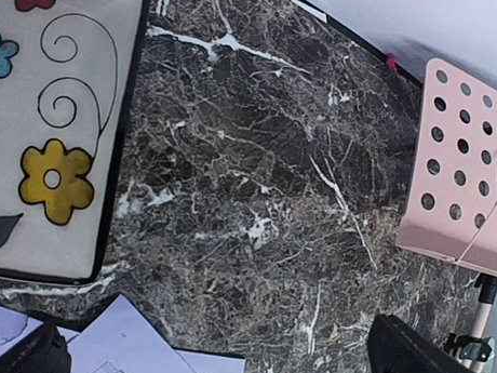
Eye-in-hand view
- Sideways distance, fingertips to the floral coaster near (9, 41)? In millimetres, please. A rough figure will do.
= 130 left
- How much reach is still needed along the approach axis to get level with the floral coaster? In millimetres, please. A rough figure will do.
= 147
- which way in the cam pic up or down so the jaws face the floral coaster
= up
